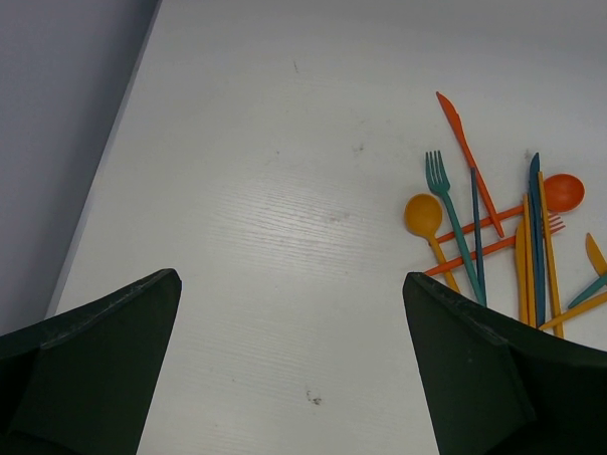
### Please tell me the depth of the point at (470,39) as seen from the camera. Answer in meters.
0.49 meters.

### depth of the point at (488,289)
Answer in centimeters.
41 centimeters.

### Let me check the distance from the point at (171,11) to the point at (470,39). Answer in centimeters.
39 centimeters.

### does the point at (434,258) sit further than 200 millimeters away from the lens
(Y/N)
Y.

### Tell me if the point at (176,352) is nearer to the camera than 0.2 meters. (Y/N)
N.

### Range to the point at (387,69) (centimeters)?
48 centimeters.

